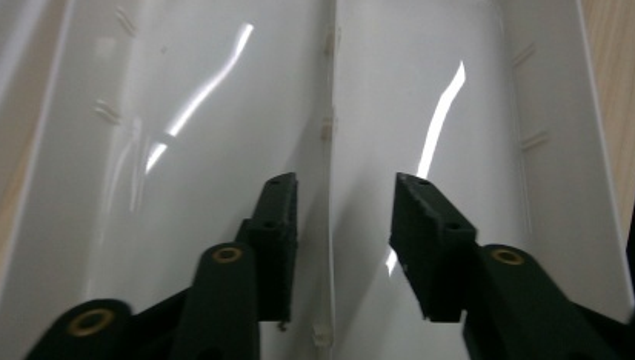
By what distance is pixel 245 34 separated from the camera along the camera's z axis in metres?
0.145

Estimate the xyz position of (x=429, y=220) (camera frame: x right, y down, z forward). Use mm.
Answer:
(26, 9, 78)

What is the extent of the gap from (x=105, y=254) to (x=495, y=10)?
0.200 meters

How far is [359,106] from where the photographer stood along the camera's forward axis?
14.2 cm

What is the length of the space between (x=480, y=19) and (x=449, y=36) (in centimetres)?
1.9

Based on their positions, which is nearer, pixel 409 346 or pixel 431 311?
pixel 431 311

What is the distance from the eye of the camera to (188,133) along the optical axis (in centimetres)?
13.4

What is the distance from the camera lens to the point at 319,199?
0.433ft

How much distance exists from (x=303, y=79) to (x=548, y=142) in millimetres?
101

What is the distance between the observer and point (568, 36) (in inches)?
4.90

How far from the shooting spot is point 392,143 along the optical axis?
140 mm

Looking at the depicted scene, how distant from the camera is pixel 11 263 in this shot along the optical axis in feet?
0.298

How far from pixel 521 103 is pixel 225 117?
0.415 ft

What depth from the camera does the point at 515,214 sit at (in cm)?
13.7

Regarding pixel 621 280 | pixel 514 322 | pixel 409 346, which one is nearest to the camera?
pixel 514 322

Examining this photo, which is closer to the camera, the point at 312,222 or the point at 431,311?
the point at 431,311

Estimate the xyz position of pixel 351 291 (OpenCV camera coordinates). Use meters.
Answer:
(0.013, 0.042, 0.126)

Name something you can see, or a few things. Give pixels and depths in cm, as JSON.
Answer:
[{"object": "tray", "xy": [329, 110], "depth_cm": 14.0}]
